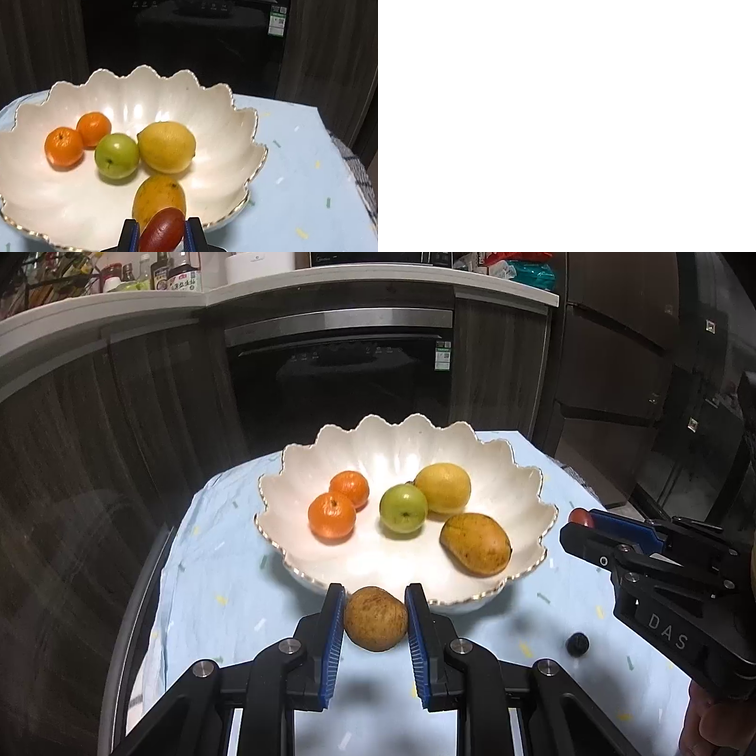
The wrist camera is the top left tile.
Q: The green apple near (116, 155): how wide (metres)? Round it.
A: about 0.05 m
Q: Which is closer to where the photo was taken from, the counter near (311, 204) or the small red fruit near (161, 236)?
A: the small red fruit
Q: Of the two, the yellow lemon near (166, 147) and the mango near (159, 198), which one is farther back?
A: the yellow lemon
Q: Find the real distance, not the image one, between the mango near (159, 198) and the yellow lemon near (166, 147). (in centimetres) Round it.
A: about 7 cm
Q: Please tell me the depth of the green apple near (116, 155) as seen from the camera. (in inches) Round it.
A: about 11 in
